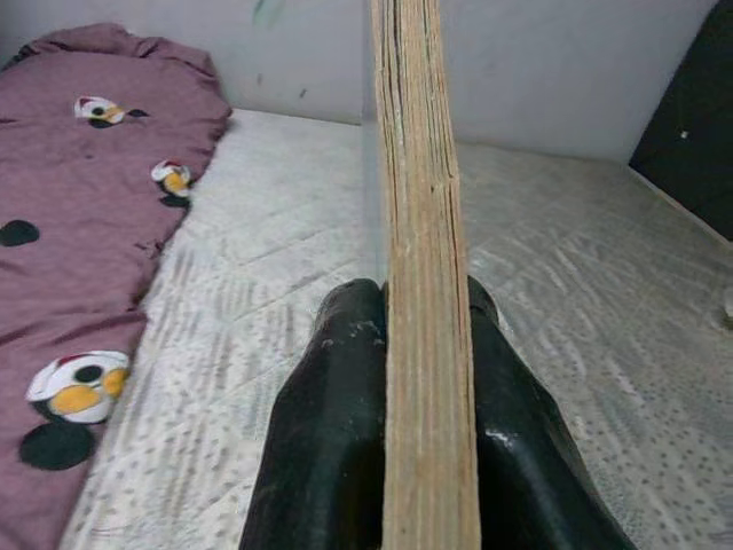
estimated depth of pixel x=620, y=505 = 19.0 inches
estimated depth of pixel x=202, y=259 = 27.4 inches
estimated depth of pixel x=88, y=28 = 43.1 inches
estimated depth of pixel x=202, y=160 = 36.5 inches
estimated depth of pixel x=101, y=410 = 18.0 inches
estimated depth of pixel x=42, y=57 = 40.6 inches
